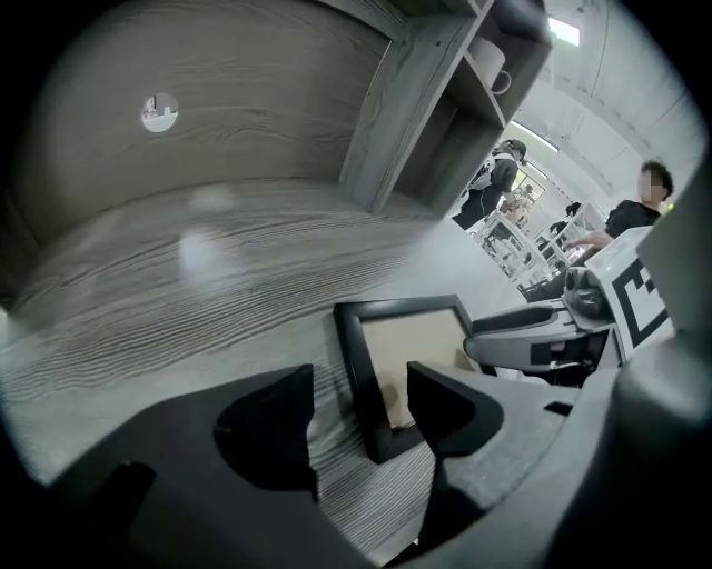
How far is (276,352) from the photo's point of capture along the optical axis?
10.3cm

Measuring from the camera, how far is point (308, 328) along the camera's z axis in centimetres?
12.2

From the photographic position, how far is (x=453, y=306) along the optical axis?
0.600ft

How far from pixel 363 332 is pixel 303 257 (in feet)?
0.31

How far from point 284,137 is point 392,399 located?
34.9 cm

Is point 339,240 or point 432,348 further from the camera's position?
point 339,240

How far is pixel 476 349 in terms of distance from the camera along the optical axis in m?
0.13

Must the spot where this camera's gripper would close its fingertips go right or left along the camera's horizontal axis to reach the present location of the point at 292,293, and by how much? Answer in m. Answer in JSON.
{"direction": "left", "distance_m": 0.062}

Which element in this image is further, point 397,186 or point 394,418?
point 397,186

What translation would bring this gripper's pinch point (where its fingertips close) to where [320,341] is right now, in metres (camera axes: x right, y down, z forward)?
(-0.035, -0.010, 0.009)

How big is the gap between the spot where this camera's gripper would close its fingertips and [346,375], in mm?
20

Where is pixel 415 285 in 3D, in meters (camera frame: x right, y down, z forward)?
(0.068, 0.002, 0.194)

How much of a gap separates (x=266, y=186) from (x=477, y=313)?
36.6 cm

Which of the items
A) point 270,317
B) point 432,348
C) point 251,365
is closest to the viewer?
point 251,365

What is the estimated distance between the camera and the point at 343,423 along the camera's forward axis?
0.09m

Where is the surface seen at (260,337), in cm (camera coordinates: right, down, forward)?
(-6.8, 3.8, 10.5)

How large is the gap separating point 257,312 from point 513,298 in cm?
46.7

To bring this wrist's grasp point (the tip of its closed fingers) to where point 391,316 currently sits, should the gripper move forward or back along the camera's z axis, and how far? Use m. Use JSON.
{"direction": "forward", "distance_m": 0.038}

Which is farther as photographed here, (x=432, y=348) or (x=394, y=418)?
(x=432, y=348)

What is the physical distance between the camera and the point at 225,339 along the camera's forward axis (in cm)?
9.4

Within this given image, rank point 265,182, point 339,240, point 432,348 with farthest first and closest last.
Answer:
point 265,182, point 339,240, point 432,348

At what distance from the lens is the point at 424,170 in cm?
39.9

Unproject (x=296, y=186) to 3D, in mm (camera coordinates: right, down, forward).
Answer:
(-102, -162, 247)

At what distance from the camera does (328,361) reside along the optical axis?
11.2 centimetres

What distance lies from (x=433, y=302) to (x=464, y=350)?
0.06 meters

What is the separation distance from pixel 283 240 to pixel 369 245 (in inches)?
4.11

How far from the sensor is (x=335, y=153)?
0.26 m
